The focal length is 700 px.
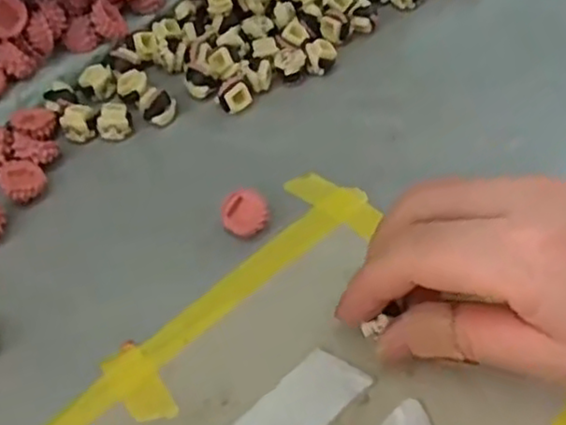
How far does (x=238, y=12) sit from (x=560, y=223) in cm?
21.8

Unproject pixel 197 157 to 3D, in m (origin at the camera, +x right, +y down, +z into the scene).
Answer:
(-0.039, -0.025, 0.324)

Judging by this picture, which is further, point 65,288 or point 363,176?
point 363,176

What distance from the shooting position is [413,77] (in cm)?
34.9

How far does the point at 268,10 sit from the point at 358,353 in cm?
19.1

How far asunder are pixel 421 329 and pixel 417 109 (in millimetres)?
132

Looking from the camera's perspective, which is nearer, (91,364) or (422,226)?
(422,226)

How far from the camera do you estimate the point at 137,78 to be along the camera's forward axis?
1.110ft

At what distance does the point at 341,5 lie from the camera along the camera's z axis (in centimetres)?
36.9

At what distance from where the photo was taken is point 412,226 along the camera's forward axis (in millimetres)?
230

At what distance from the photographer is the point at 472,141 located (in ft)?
1.06

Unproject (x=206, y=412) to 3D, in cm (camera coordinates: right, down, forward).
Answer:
(-2.8, 7.2, 25.3)

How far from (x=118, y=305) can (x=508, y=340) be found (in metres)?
0.15

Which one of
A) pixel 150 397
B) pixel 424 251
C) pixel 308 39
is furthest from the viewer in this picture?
pixel 308 39

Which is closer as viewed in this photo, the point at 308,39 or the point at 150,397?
the point at 150,397

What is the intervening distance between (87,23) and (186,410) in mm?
199

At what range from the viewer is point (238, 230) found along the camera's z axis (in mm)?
292

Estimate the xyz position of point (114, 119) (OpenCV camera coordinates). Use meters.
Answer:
(-0.078, -0.043, 0.326)

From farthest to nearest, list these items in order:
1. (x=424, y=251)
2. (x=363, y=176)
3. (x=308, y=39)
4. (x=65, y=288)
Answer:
(x=308, y=39) > (x=363, y=176) > (x=65, y=288) > (x=424, y=251)

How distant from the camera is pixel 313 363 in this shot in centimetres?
26.0

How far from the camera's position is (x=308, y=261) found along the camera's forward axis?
0.938 ft

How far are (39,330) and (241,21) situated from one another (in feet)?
0.60

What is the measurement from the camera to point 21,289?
0.28 meters
